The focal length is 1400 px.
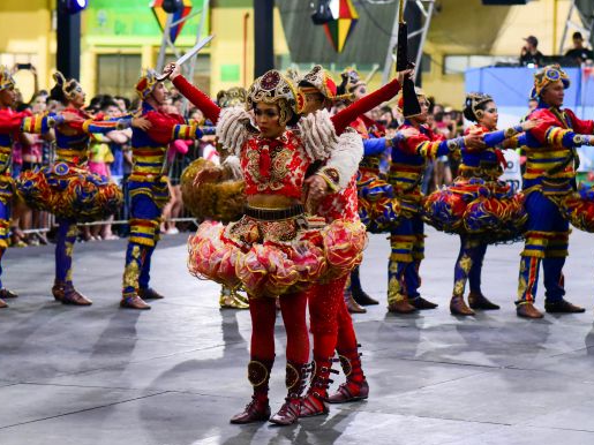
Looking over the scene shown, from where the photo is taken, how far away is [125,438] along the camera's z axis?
6.39 m

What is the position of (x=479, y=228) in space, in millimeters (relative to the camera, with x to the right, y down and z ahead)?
(1360, 47, 10497)

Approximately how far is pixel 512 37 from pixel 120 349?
21.1 meters

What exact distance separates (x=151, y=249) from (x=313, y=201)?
4700mm

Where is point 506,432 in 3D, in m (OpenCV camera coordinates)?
(0.98, 0.98, 6.56)

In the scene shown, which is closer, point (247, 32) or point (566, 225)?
point (566, 225)

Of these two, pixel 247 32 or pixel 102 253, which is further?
pixel 247 32

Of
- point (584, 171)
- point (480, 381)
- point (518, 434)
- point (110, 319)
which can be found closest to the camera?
point (518, 434)

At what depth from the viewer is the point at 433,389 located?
7712 mm

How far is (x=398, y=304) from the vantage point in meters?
10.9

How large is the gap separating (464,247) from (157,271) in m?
3.88

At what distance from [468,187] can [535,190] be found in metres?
0.50

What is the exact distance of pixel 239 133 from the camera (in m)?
6.85

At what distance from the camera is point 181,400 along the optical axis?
733 centimetres

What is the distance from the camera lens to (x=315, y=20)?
20033 millimetres

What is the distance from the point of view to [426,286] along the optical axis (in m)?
12.8

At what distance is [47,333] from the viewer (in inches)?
382

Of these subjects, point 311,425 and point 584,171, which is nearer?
point 311,425

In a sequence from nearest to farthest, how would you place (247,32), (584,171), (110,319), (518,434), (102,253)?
1. (518,434)
2. (110,319)
3. (102,253)
4. (584,171)
5. (247,32)

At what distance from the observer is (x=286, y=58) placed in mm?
31194

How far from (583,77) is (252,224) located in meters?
16.1

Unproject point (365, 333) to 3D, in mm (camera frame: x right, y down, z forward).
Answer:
(475, 777, 9826)

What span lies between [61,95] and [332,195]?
483 centimetres
